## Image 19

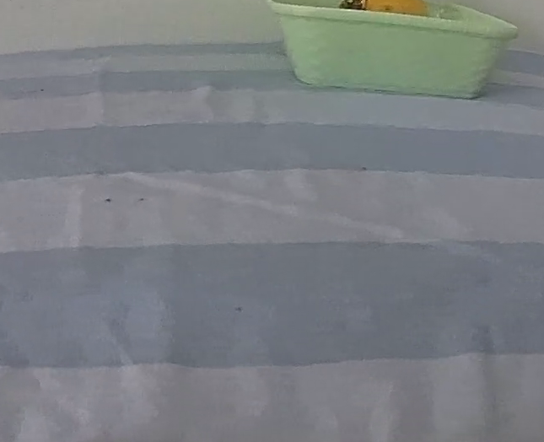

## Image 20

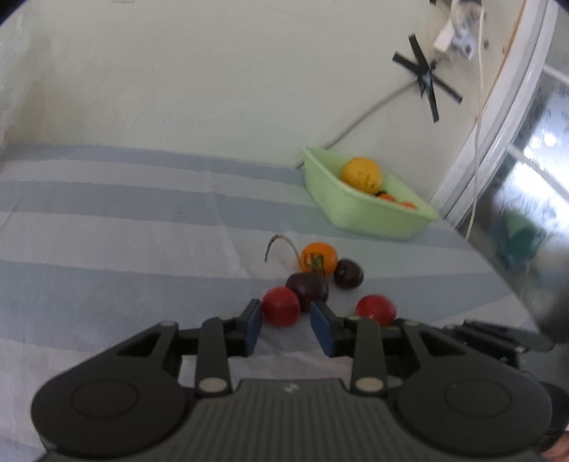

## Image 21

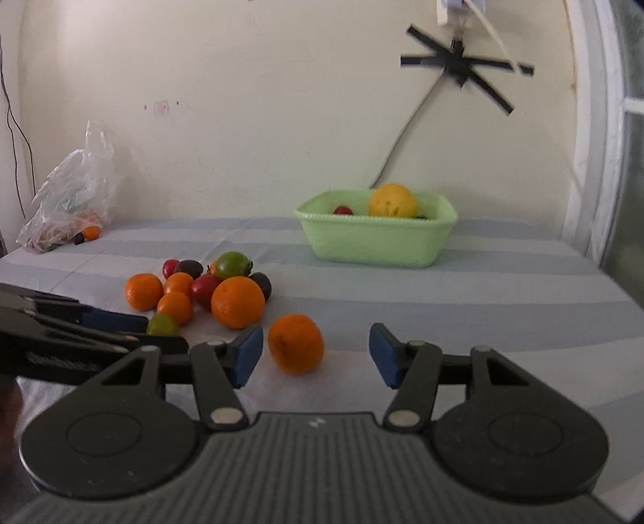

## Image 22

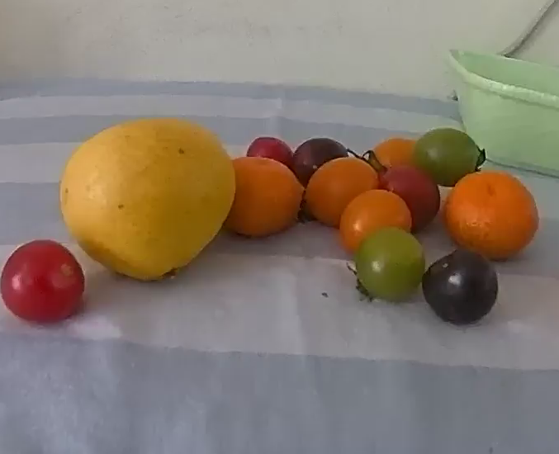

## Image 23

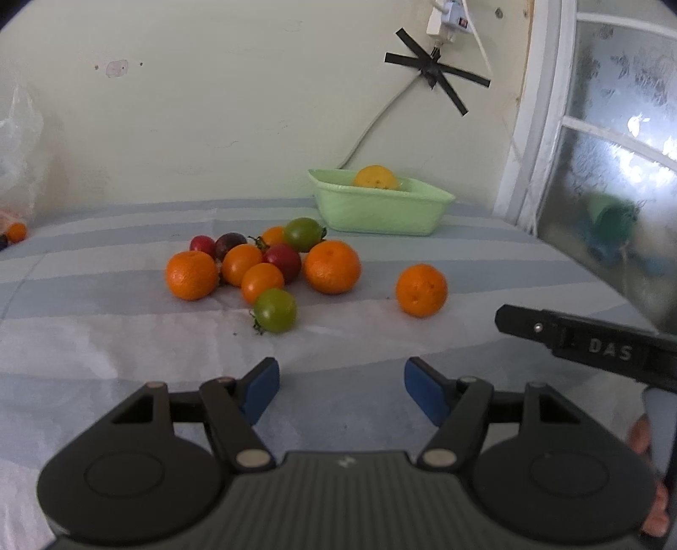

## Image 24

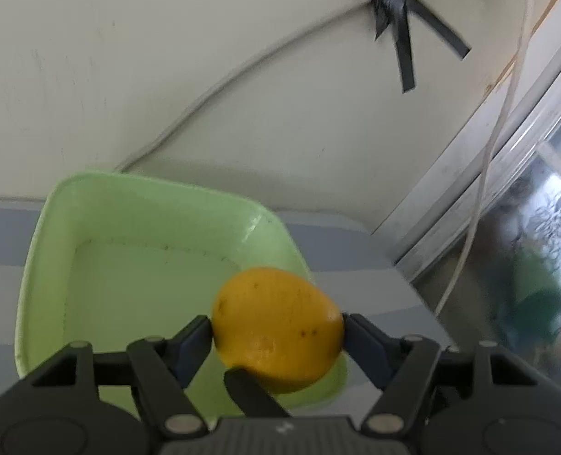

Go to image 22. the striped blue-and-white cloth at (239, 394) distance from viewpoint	7.3 inches.
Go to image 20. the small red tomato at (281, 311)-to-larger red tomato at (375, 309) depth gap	1.2 inches.
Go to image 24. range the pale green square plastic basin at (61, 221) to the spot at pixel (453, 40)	15.3 inches.
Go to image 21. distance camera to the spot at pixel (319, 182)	18.7 inches.
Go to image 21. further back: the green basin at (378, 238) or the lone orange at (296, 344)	The green basin.
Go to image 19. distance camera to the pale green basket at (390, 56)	15.6 inches.
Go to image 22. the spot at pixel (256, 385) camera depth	7.5 inches.
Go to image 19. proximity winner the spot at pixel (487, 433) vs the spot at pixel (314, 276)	The spot at pixel (487, 433).
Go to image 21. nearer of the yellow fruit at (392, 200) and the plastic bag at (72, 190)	The yellow fruit.
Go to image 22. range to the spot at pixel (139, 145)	8.3 inches.
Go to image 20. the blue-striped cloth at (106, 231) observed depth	6.8 inches.
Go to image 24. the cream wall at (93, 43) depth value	6.7 inches.
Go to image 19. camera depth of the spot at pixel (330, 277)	8.6 inches.
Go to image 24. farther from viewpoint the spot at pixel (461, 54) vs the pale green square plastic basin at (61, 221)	The spot at pixel (461, 54).
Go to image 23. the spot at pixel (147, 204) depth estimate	15.4 inches.
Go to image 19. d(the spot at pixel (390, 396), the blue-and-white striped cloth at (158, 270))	3.6 inches.
